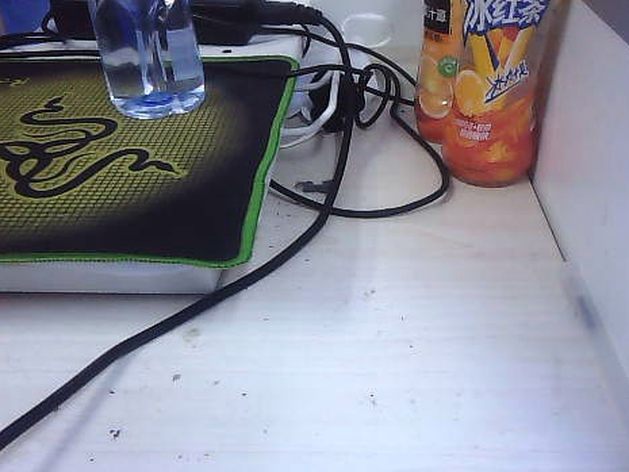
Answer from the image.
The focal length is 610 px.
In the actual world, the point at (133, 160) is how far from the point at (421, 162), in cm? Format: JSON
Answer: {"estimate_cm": 22}
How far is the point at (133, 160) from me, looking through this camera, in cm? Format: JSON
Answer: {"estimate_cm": 34}
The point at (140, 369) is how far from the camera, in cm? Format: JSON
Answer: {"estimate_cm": 30}
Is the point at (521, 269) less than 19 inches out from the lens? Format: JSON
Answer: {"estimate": true}
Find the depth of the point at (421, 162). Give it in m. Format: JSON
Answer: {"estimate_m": 0.47}
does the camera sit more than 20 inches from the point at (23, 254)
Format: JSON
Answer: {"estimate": false}
